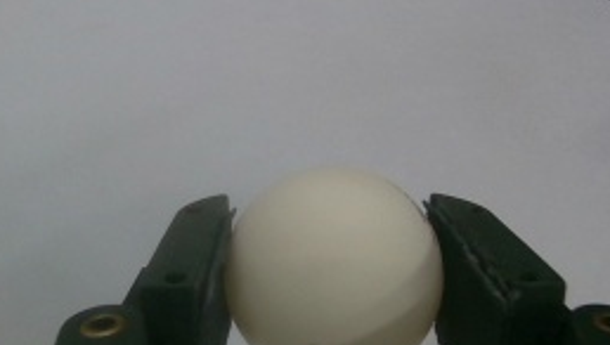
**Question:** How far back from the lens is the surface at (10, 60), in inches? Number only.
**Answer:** 9.7

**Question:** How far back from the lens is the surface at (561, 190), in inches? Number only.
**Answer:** 11.8

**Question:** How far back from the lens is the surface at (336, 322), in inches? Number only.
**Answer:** 2.9

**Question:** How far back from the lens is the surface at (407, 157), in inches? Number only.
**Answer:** 11.1

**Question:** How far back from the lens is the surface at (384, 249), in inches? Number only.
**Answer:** 2.7

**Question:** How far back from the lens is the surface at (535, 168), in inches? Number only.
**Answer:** 12.0

